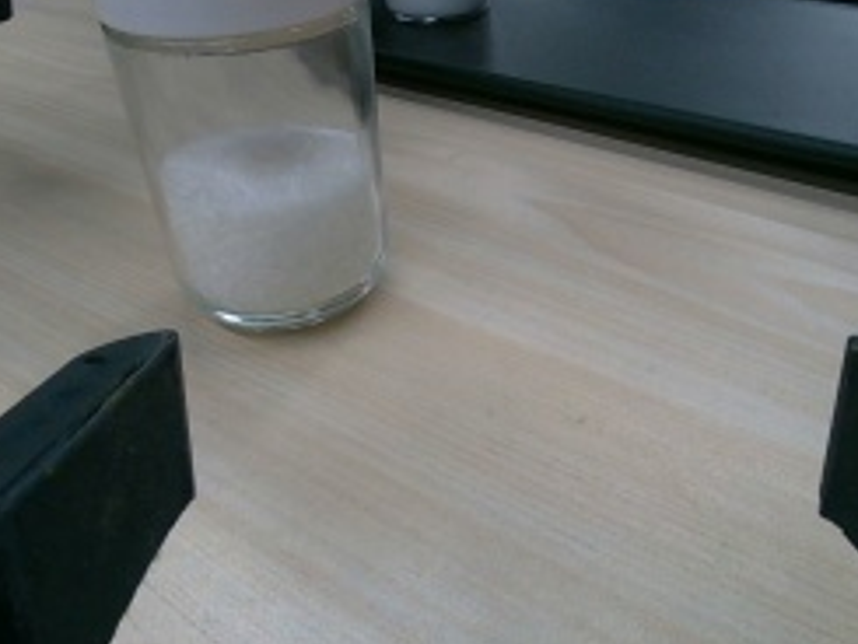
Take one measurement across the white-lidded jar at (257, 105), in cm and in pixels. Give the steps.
True span ~ 5.6 cm
Endpoints: (130, 118), (377, 94)
Apparent span = sqrt((377 - 130)**2 + (118 - 94)**2) = 248 px
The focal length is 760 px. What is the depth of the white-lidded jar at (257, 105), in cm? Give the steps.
Depth = focal length * true span / apparent span = 760 * 5.6 / 248 = 17.2 cm
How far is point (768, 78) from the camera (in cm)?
31.6
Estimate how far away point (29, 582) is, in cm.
6.1
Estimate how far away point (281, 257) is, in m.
0.185
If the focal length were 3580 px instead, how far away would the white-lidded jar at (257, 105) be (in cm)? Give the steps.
Depth = focal length * true span / apparent span = 3580 * 5.6 / 248 = 80.8 cm
